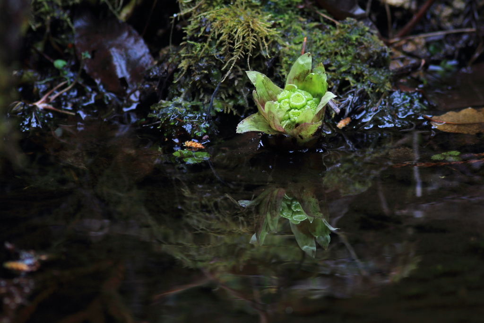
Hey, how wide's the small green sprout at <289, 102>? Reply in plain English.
Maybe 7.4 centimeters.

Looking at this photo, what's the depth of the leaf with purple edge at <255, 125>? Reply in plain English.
Estimated at 32.4 centimeters.

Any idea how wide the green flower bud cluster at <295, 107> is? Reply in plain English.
My estimate is 2.8 centimeters.

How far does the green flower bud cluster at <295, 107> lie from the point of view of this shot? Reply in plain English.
I'd estimate 32.4 centimeters.

